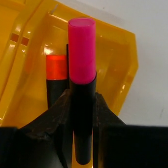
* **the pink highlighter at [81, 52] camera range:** 3.8 in
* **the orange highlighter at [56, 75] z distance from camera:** 10.0 in
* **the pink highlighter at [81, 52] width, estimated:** 0.6 in
